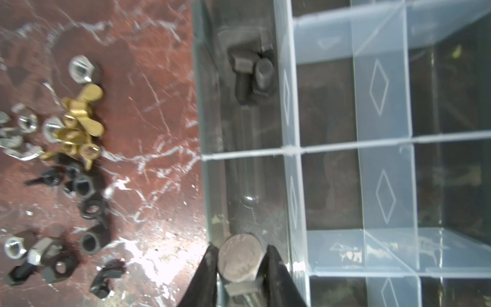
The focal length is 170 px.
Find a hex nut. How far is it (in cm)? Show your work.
Position in the image: (53, 276)
Edges: (54, 256), (65, 279)
Size in pixels = √((65 - 54)² + (279 - 256)²) = 25 px
Real size ≈ 2.5 cm
Depth = focal length × real size / size in pixels = 170 × 2.5 / 25 = 17.0 cm
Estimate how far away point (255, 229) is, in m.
0.168
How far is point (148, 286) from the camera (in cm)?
18.5
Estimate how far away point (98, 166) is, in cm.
18.7
